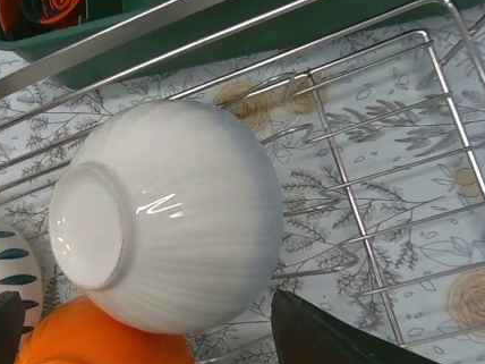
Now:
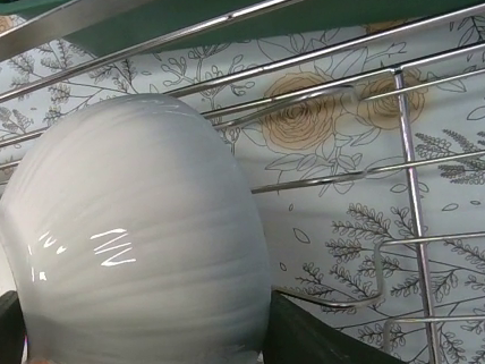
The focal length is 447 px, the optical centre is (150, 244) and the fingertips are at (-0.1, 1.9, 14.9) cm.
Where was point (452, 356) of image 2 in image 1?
[383, 262]
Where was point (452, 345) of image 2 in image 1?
[382, 254]
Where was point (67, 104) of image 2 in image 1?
[46, 130]
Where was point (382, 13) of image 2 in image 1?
[290, 37]
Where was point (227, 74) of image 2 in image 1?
[182, 90]
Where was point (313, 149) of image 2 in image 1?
[257, 134]
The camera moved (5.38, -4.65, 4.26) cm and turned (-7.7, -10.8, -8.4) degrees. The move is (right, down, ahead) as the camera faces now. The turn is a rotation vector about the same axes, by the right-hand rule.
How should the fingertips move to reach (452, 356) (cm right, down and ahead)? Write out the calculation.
Same point in image 1: (383, 262)
Lens distortion: small
Corrected for the turn = (383, 262) rotated by (7.7, 10.8, 8.4) degrees = (501, 245)
Shift in y = 245 - 356 = -111 px
Pixels from centre = 245 - 244 = 1 px
Depth = (focal length * move down - pixels from centre * move ahead) / shift = (447 * (-4.65) - 1 * 4.26) / (-111) = (-2078.55 - 4.26) / (-111) = -2082.81 / (-111) = 18.8 cm
Right of the camera ~ 13.0 cm
Down from the camera ~ 4.8 cm
From the fingertips = (right, down, depth) - fingertips = (13.0, 4.8, 18.8) - (-0.1, 1.9, 14.9) = (13.1, 2.9, 3.9) cm
If I closed now, would that point be between the fingertips? no
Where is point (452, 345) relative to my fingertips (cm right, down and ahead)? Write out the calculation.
Same point in image 1: (382, 254)
Lens distortion: small
Corrected for the turn = (382, 254) rotated by (7.7, 10.8, 8.4) degrees = (502, 236)
Shift in y = 236 - 345 = -109 px
Pixels from centre = 236 - 244 = -8 px
Depth = (focal length * move down - pixels from centre * move ahead) / shift = (447 * (-4.65) - (-8) * 4.26) / (-109) = (-2078.55 - (-34.08)) / (-109) = -2044.47 / (-109) = 18.8 cm
Right of the camera ~ 12.9 cm
Down from the camera ~ 4.3 cm
From the fingertips = (right, down, depth) - fingertips = (12.9, 4.3, 18.8) - (-0.1, 1.9, 14.9) = (13.0, 2.4, 3.9) cm
If I closed now, would that point be between the fingertips? no
